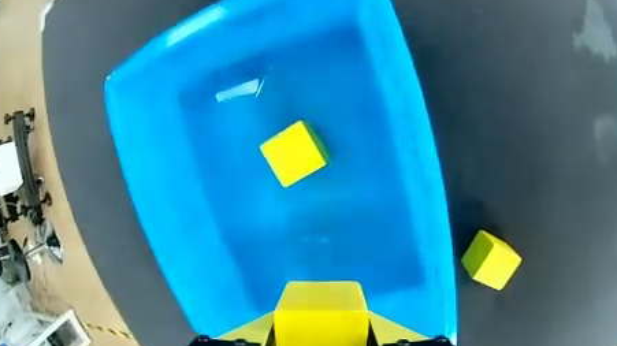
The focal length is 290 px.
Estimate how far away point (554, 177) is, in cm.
17.5
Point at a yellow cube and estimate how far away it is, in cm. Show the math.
Position in the image: (294, 153)
Edges: (271, 168), (317, 139)
Span in the image = √((317 - 271)² + (168 - 139)²) = 54 px
True span ≈ 3.3 cm
Depth = focal length · true span / span in the image = 290 · 3.3 / 54 = 17.7 cm
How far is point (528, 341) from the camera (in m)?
0.23
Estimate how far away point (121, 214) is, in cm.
24.2
